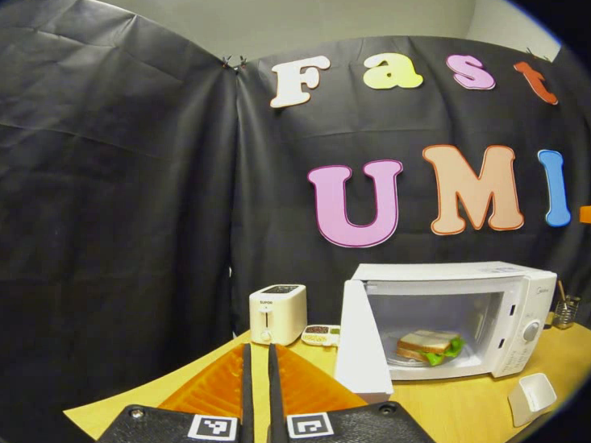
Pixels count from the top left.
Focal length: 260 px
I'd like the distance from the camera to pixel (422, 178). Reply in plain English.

That's 0.700 meters.

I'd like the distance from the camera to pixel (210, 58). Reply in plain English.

That's 0.908 meters.

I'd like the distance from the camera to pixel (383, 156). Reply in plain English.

That's 0.759 meters.

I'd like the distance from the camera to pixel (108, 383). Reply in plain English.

That's 0.381 meters.

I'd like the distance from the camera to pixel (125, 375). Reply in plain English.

That's 0.434 meters.

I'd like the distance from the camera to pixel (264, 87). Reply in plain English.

That's 1.004 meters.

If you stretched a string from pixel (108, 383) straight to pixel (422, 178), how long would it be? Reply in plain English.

Roughly 1.067 meters.

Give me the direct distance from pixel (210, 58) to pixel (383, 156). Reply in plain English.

Estimated: 0.895 meters.

